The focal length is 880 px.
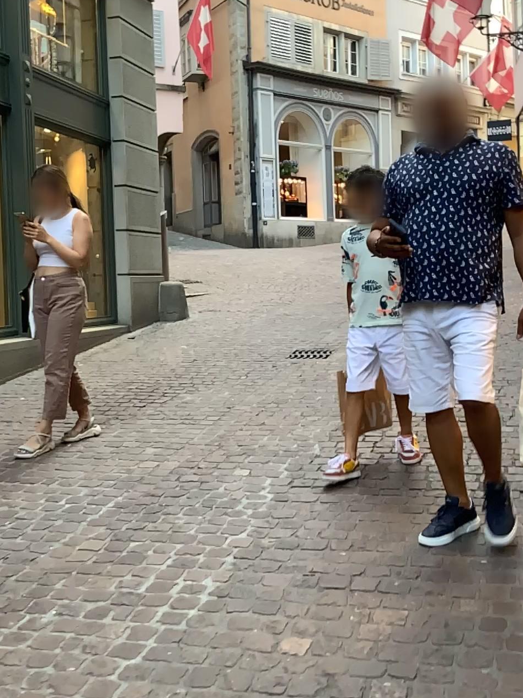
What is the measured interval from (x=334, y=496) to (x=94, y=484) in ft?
3.89

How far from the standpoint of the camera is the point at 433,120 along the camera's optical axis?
3.29 metres

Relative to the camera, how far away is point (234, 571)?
10.4 ft

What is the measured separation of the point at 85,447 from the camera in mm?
4961

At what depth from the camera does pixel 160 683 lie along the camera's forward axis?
2.46 m

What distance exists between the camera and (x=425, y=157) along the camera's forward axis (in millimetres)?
3317

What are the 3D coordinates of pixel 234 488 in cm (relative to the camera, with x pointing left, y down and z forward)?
(12, 64, 411)

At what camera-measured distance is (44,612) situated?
2924 millimetres

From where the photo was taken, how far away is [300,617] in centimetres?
279

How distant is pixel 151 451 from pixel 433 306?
2136 mm

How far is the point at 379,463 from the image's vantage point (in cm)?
423

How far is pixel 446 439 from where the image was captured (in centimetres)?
338

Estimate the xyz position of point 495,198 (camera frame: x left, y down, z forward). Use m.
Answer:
(-0.85, -0.54, 3.18)

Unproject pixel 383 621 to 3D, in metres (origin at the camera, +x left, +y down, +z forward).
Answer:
(-0.37, 0.82, 2.73)
